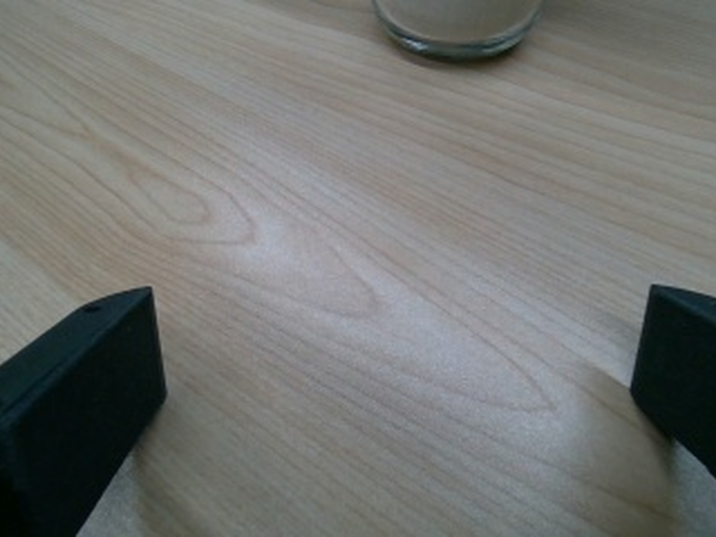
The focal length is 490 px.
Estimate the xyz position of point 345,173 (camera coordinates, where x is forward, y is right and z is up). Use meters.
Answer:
(0.124, -0.003, 0.024)

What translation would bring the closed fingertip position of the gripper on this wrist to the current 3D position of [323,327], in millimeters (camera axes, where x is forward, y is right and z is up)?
(-14, -14, -6)

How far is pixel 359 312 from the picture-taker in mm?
101

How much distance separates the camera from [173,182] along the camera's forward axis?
12.3 cm

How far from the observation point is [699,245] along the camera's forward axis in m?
0.111

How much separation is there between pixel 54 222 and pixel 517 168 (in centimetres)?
11.5

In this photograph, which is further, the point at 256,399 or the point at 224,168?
the point at 224,168

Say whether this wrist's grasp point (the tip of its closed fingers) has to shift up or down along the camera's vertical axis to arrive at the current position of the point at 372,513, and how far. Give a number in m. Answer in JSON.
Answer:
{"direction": "down", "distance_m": 0.033}

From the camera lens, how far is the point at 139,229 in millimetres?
113

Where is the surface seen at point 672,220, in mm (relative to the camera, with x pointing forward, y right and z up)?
(116, 74, 11)

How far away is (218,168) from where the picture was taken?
0.125 m

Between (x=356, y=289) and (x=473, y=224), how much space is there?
0.108 ft

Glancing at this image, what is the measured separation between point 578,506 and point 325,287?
6.1 centimetres

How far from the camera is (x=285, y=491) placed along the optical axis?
3.16 inches

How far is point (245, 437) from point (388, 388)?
27 mm

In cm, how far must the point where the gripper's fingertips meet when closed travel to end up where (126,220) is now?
6.5

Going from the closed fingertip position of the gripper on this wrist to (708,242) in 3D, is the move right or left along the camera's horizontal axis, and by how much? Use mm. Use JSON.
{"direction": "right", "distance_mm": 73}

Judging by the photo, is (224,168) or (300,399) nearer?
(300,399)

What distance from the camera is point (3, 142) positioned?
131mm

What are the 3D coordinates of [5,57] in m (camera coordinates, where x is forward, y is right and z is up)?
(0.162, -0.120, 0.072)

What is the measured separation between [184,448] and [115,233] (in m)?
0.056

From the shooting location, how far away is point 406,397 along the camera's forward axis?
0.295ft

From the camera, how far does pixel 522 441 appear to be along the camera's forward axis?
0.085 meters
